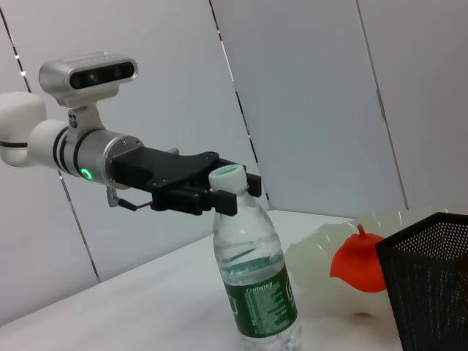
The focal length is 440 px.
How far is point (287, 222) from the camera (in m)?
0.89
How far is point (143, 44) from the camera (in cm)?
90.2
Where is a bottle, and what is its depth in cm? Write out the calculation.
Pixel: (246, 240)
Endpoints: (219, 269), (282, 252)
Size in pixels = √((282 − 219)² + (269 − 252)²) = 65 px
Real size ≈ 6.1 cm
Distance from the camera = focal length × real size ÷ size in pixels = 440 × 6.1 ÷ 65 = 41.3 cm
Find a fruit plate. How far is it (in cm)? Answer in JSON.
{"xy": [309, 257], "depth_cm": 55.7}
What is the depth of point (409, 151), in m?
0.64
